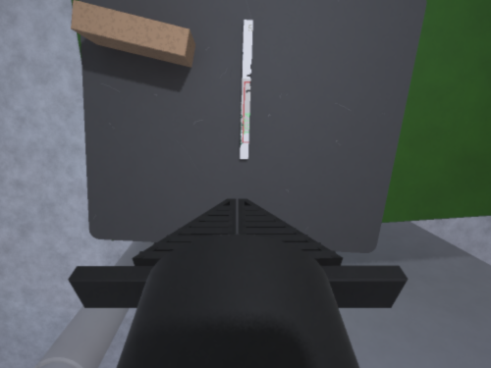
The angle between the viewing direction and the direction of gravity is 15 deg.
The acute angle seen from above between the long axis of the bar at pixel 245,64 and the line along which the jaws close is 88 deg.
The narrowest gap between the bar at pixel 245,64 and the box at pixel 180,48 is 6.2 centimeters.
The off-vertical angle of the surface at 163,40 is 90 deg.
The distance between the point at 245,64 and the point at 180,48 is 9.0 centimeters.
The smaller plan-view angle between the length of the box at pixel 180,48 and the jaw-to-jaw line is 13 deg.
